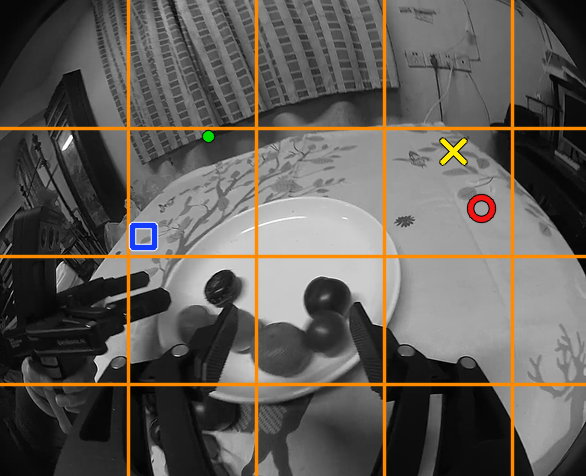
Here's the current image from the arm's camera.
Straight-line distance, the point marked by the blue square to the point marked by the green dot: 797 mm.
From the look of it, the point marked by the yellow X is 329 mm from the camera.
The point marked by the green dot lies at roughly 1016 mm from the camera.
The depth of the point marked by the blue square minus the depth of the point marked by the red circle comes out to 244 mm.
